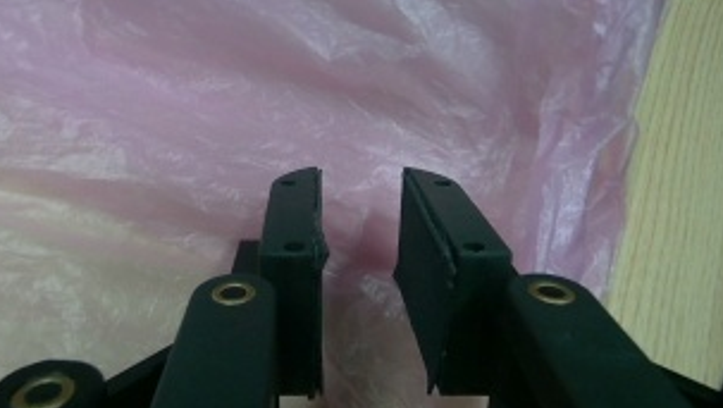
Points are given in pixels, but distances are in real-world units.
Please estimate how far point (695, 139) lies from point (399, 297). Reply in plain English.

Straight-line distance, point (695, 139) to point (399, 297): 0.110 m.

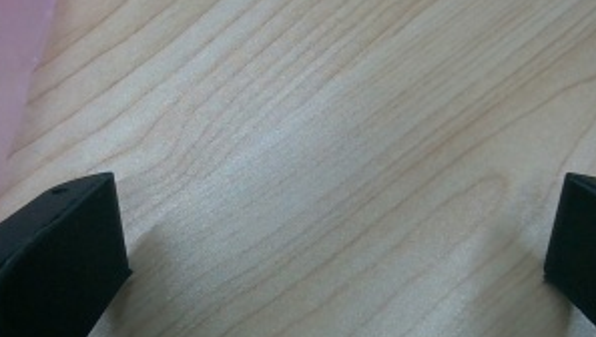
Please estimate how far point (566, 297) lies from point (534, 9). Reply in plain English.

Straight-line distance, point (566, 297) to point (534, 9): 0.085 m.

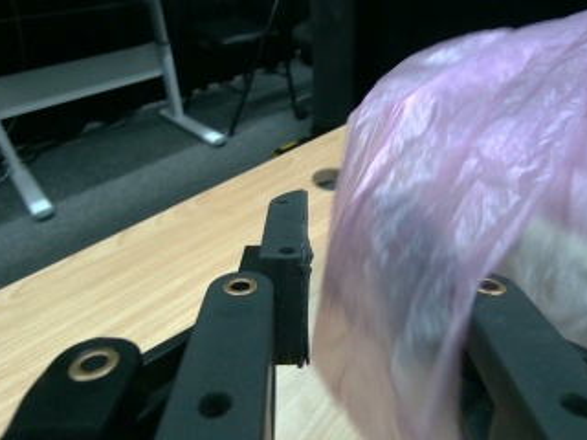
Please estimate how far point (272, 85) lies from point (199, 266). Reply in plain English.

Straight-line distance, point (272, 85) to point (199, 266): 2.289 m.

